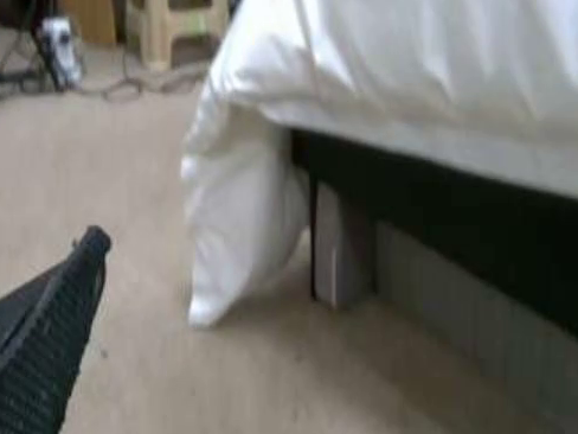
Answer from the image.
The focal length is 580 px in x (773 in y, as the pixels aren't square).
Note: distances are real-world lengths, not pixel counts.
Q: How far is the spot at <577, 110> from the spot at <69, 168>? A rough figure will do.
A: Roughly 50 inches in a straight line.
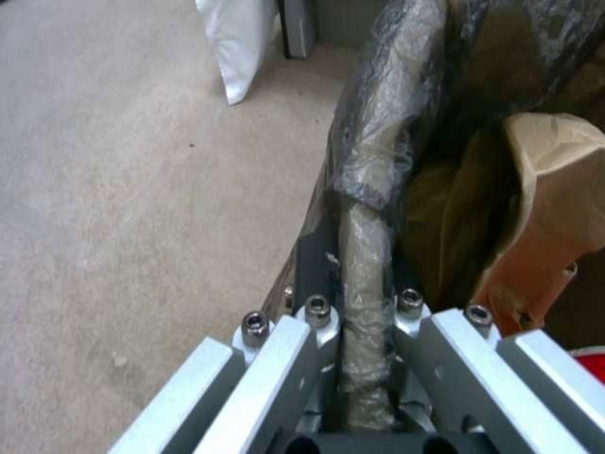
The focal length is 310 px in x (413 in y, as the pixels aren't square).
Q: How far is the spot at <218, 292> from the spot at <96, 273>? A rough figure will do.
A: Roughly 10 inches in a straight line.
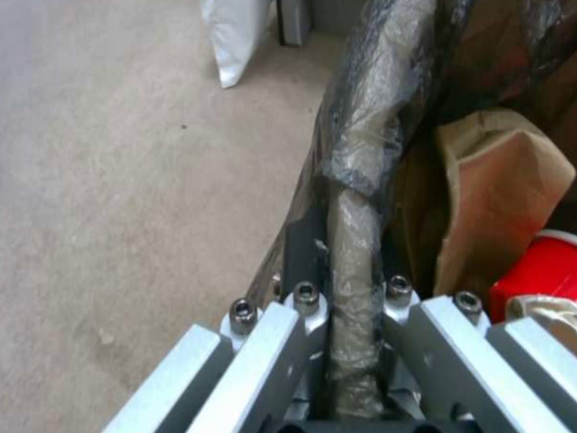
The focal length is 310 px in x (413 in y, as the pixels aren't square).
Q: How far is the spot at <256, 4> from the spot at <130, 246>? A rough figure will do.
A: Roughly 21 inches in a straight line.
